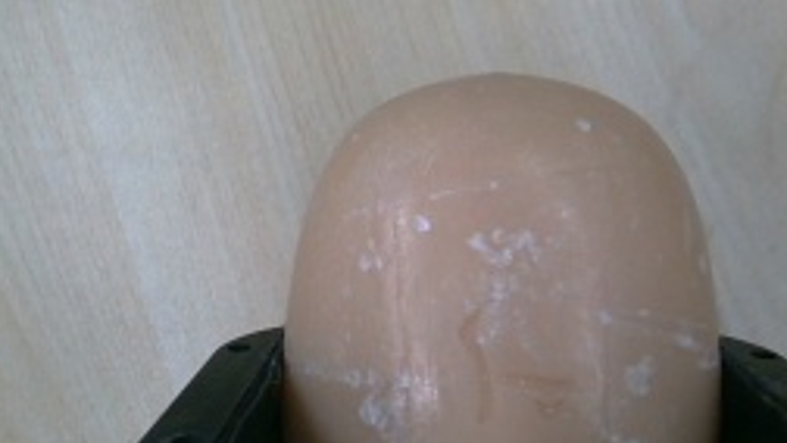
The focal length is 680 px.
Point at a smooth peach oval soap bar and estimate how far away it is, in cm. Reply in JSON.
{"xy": [501, 400], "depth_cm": 7.4}
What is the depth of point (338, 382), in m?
0.079
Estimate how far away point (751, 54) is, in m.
0.138
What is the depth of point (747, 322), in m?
0.137
